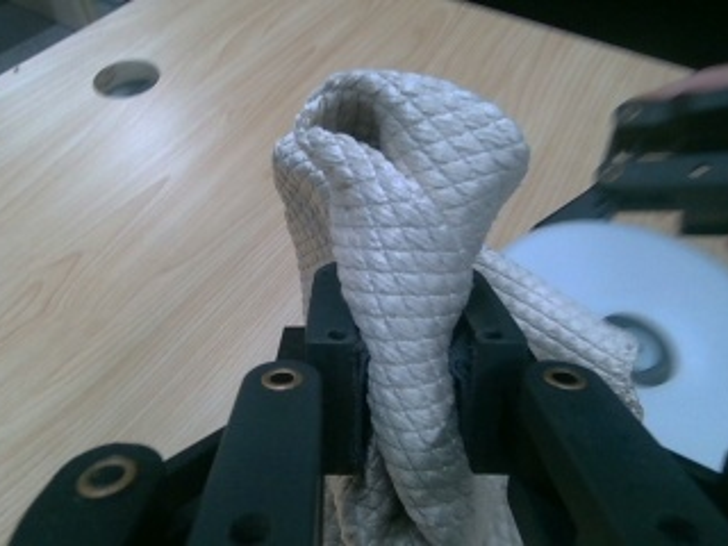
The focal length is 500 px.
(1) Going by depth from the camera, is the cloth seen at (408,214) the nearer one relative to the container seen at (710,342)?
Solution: Yes.
